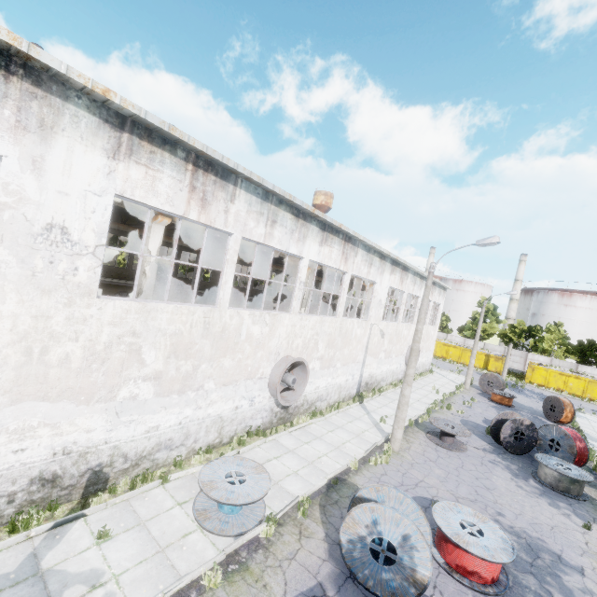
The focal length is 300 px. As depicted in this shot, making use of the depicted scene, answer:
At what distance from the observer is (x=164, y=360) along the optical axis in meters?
9.12

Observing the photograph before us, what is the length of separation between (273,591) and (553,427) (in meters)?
17.2

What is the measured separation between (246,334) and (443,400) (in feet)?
62.8

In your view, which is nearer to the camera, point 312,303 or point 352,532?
point 352,532

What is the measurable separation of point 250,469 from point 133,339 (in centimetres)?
522

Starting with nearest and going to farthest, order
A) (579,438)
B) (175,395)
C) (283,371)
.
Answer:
(175,395) < (283,371) < (579,438)

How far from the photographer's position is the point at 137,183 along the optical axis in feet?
25.2

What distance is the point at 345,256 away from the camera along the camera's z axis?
16.2 metres

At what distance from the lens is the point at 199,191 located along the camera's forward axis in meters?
9.03

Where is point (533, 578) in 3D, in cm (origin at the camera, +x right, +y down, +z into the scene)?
(648, 774, 824)

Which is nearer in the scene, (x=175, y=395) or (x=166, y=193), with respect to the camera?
(x=166, y=193)

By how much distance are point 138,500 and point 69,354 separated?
14.7 ft

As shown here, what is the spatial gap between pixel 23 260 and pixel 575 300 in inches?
3502

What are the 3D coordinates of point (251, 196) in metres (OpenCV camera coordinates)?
(-1.67, -3.62, 10.58)

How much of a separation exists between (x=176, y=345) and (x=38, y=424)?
359 cm

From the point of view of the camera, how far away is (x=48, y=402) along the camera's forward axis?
23.1 ft

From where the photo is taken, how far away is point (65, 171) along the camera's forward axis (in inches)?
258

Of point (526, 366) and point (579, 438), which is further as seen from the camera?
point (526, 366)

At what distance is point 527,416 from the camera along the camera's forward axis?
2423 cm

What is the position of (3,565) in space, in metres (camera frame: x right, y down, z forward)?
(-5.93, 5.37, 6.00)

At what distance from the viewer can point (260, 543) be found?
7.67 m

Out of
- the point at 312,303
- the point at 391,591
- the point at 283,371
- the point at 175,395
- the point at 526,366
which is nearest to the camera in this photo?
the point at 391,591

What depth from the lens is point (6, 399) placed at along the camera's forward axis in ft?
21.1
